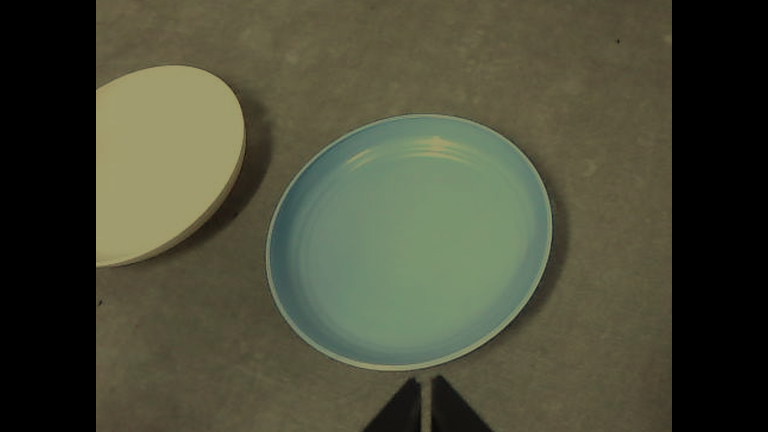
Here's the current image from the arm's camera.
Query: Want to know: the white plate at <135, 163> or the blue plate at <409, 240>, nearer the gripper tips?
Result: the blue plate
